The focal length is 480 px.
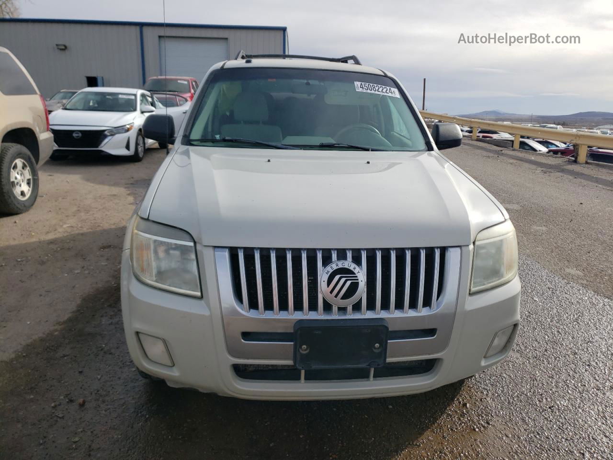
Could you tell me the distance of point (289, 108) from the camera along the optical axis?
338cm

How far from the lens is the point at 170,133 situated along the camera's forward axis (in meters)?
3.52

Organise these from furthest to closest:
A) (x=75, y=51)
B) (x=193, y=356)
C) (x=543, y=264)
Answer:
1. (x=75, y=51)
2. (x=543, y=264)
3. (x=193, y=356)

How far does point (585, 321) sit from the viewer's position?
136 inches

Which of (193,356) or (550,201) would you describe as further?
(550,201)

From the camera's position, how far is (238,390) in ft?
6.57

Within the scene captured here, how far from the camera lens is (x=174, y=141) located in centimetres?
334

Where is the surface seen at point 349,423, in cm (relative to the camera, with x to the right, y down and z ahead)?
(21, 95, 237)

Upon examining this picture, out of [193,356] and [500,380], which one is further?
[500,380]

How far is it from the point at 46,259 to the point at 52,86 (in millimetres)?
26825

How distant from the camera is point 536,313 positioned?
357 centimetres

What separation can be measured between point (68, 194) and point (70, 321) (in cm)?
420

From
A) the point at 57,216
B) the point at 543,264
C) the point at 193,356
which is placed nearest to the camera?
the point at 193,356

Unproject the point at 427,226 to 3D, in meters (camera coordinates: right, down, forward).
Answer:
(0.51, -0.01, 2.04)

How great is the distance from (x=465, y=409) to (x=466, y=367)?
0.47m

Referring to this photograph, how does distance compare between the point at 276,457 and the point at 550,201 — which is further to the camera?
the point at 550,201

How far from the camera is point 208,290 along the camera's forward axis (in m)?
1.92

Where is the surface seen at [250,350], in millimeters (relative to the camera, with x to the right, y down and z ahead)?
(-225, 483, 1942)

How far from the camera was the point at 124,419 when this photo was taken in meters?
2.35

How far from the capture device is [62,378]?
2.68 m

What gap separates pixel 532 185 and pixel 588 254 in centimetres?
396

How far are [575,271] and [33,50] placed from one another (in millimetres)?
30135

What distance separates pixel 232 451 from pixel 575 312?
275 centimetres
